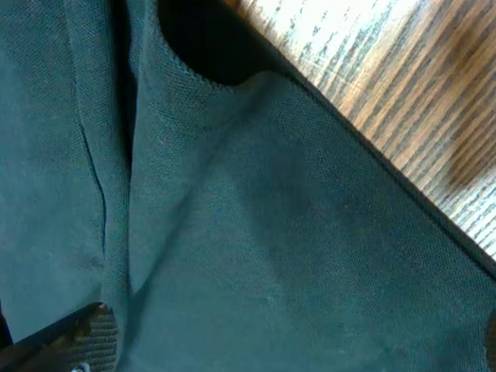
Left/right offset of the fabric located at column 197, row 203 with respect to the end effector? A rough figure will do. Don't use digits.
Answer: Left forty millimetres.
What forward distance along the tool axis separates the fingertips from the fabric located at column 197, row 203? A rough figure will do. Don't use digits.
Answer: Sixty-two millimetres.
